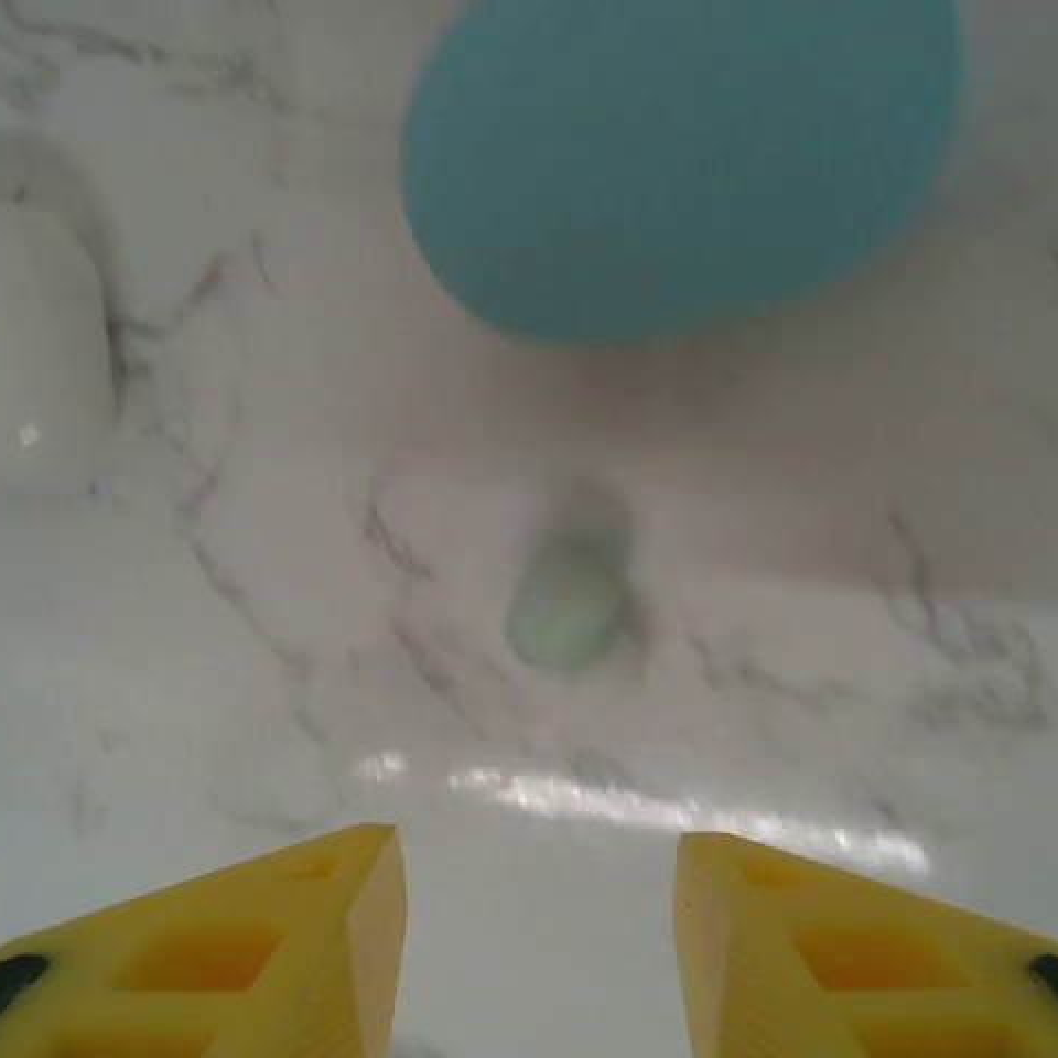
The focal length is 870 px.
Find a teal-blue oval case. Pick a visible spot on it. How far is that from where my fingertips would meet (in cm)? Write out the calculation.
Where the fingertips would meet: at (539, 866), depth: about 9.3 cm
Teal-blue oval case: at (631, 170), depth: about 9.0 cm
Ahead = object depth - fingertip depth = 9.0 - 9.3 = -0.3 cm
Right of the fingertips: about 1.0 cm
Down from the fingertips: about -7.3 cm
Straight-line distance = sqrt(ahead^2 + right^2 + down^2) = sqrt((-0.3)^2 + 1.0^2 + (-7.3)^2) = 7.4 cm
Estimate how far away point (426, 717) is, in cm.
14.7
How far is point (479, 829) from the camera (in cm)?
14.9
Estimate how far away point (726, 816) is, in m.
0.14
